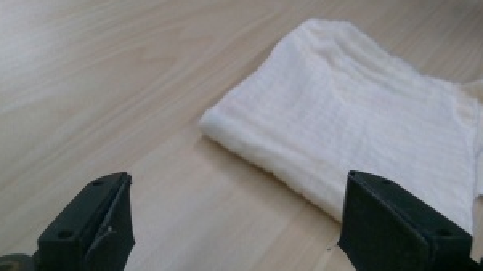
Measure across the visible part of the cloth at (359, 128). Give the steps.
Actual span ≈ 16.8 cm
Edges: (244, 81), (480, 178)
Span in pixels = sqrt((480 - 244)^2 + (178 - 81)^2) = 255 px
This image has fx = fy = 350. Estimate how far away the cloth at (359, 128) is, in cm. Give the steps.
Distance from the camera = focal length * actual span / span in pixels = 350 * 16.8 / 255 = 23.1 cm
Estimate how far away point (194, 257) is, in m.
0.17
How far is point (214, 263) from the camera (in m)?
0.17
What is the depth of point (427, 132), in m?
0.24
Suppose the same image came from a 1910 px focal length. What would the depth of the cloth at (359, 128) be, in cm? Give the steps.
Distance from the camera = focal length * actual span / span in pixels = 1910 * 16.8 / 255 = 125.8 cm
